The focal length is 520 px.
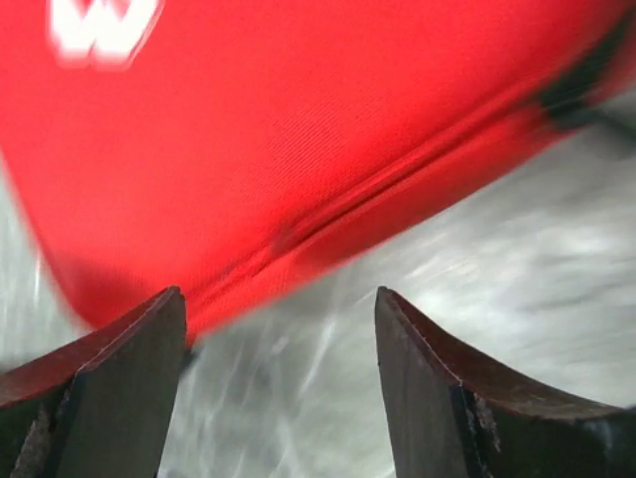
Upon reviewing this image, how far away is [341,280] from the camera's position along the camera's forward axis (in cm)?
26.9

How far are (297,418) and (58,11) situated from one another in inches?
9.55

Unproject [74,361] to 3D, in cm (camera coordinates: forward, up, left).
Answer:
(8.8, -2.1, 4.3)

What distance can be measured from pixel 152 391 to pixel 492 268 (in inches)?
6.25

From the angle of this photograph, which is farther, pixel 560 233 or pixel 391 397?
pixel 560 233

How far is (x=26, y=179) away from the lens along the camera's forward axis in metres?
0.230

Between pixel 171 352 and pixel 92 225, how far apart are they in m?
0.107

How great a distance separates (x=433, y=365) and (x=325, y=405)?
8.51 inches

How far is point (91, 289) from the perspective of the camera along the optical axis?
22.2 cm

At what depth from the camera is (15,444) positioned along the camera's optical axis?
59 mm

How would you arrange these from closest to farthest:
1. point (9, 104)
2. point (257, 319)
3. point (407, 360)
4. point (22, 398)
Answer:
point (22, 398) < point (407, 360) < point (9, 104) < point (257, 319)

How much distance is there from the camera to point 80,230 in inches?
8.55

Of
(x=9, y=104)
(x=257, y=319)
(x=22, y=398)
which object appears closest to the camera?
(x=22, y=398)

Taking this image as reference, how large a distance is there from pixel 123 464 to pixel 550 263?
177mm

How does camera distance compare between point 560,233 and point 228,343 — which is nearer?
point 560,233

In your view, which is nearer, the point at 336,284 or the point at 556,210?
the point at 556,210

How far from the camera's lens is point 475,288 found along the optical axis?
0.230 metres

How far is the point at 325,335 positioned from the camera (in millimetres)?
282

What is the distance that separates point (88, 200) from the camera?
211 mm

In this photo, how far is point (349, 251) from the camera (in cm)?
17.7

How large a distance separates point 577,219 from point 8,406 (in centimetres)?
19.9

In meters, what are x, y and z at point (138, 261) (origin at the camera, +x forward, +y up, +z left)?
(0.205, -0.009, 0.072)

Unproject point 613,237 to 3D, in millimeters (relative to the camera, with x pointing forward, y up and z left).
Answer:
(197, 1, -111)
